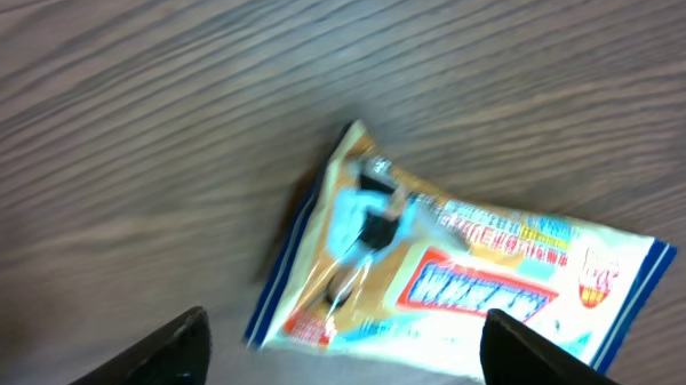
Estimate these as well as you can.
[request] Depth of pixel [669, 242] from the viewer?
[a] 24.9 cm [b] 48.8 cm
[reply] a
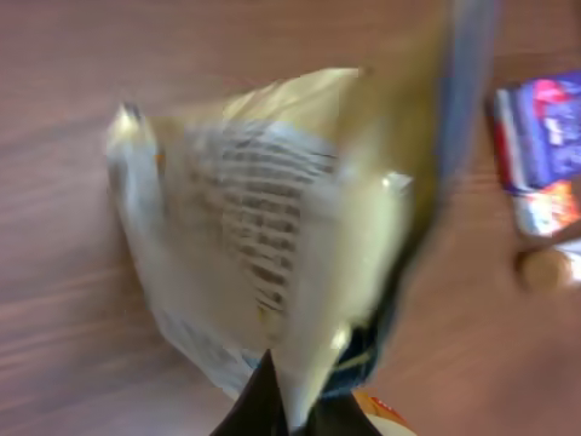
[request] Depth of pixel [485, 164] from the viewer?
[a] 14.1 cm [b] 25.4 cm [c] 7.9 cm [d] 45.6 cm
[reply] d
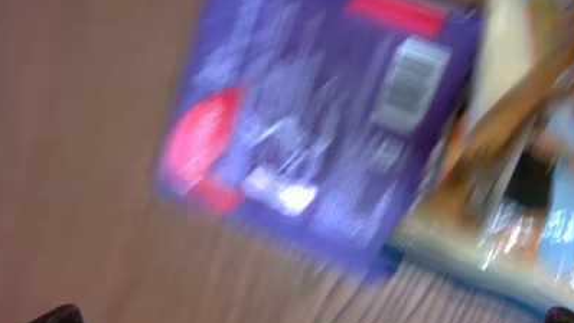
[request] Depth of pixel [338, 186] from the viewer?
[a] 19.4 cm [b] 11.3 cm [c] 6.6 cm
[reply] a
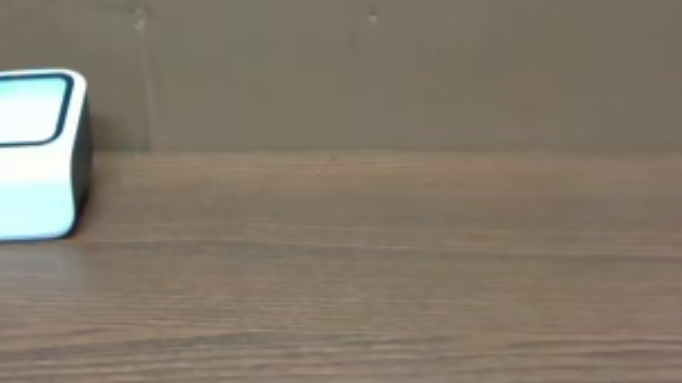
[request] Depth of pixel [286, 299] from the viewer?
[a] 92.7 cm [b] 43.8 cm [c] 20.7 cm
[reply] b
